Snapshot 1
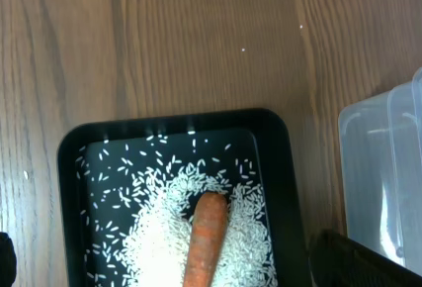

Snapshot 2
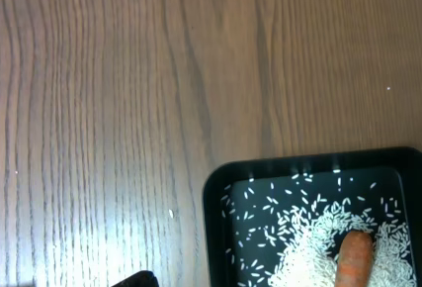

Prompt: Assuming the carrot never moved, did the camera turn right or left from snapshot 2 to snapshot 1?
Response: right

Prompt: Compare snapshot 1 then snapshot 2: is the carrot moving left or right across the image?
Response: right

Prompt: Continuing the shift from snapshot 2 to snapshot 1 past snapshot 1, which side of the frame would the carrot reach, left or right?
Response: left

